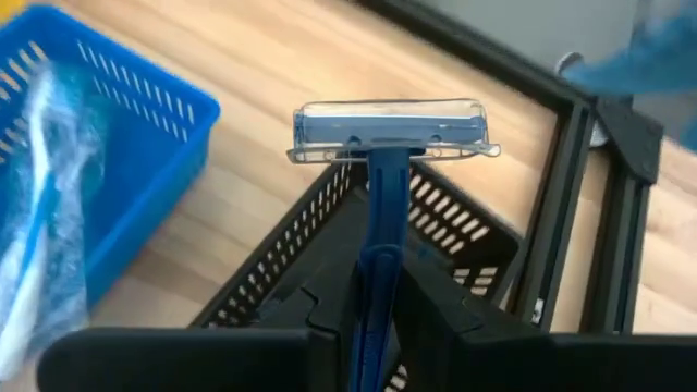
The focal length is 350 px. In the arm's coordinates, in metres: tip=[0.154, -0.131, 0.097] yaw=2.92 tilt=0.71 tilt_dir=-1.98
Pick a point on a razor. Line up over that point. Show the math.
Razor: at (383, 134)
Going straight down, the gripper lands at: (380, 258)
Offset right in the picture: about -0.009 m
Offset up in the picture: about 0.018 m
Picture right, in the arm's axes = (cos(yaw), sin(yaw)) = (cos(2.92), sin(2.92)) = (-0.976, 0.220)
Picture up, in the arm's axes = (-sin(yaw), cos(yaw)) = (-0.220, -0.976)
Move = offset right * picture right + offset up * picture up = -0.009 * (-0.976, 0.220) + 0.018 * (-0.220, -0.976) = (0.005, -0.020) m
Target = tip + move = (0.154, -0.131) + (0.005, -0.020) = (0.159, -0.151) m
Length of the move = sqrt(0.005^2 + (-0.020)^2) = 0.021 m
Lined up before moving (within 0.02 m)? 0.021 >= 0.02, so no
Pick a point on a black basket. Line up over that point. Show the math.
Black basket: at (459, 237)
Going straight down, the gripper lands at: (380, 258)
Offset right in the picture: about 0.076 m
Offset up in the picture: about 0.030 m
Picture right, in the arm's axes = (cos(yaw), sin(yaw)) = (cos(2.92), sin(2.92)) = (-0.976, 0.220)
Picture up, in the arm's axes = (-sin(yaw), cos(yaw)) = (-0.220, -0.976)
Move = offset right * picture right + offset up * picture up = 0.076 * (-0.976, 0.220) + 0.030 * (-0.220, -0.976) = (-0.081, -0.013) m
Target = tip + move = (0.154, -0.131) + (-0.081, -0.013) = (0.073, -0.144) m
Length of the move = sqrt((-0.081)^2 + (-0.013)^2) = 0.082 m
Lined up before moving (within 0.02 m)? 0.082 >= 0.02, so no
